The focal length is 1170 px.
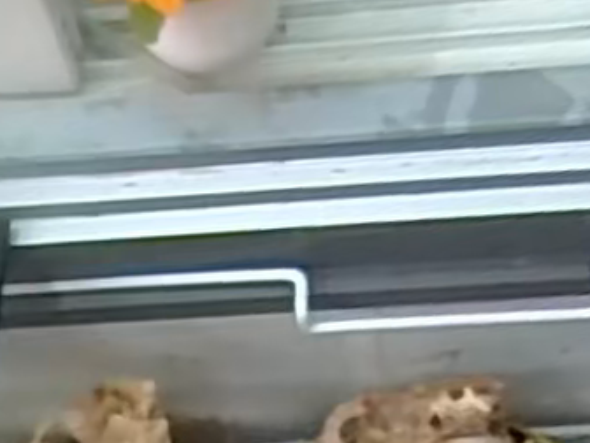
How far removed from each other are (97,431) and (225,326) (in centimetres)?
9.2

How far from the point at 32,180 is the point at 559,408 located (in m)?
0.355

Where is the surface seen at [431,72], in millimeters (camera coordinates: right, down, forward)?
(71, -78, 615)

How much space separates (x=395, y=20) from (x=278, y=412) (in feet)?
0.805

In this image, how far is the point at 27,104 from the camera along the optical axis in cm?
60.0

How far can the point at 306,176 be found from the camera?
588 millimetres

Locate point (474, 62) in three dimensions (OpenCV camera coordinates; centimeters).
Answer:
(9.4, -8.3, 61.7)

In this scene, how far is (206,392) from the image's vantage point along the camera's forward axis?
707 mm

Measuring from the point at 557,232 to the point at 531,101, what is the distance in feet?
0.233

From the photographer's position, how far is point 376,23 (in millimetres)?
637

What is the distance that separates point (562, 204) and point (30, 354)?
33.2 cm

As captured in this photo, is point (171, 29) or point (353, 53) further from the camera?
point (353, 53)

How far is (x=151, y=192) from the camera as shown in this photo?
59.2cm

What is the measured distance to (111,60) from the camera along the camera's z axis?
0.638 m

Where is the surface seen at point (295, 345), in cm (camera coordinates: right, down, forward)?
(0.0, 7.2, 68.2)

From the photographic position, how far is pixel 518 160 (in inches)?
23.12

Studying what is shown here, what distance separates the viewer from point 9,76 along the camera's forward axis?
60.3 centimetres

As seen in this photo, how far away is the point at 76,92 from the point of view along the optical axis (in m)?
0.613

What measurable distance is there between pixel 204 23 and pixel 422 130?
0.392 ft
